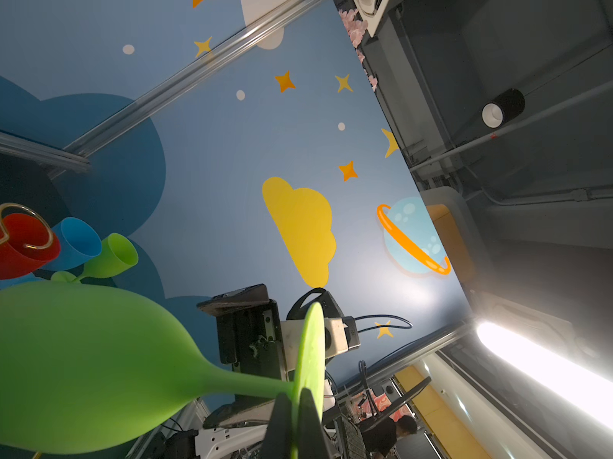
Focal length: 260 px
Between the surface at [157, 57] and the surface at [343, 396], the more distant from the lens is the surface at [343, 396].
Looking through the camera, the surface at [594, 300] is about 2.14 metres away.
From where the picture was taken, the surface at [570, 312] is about 2.18 metres away.
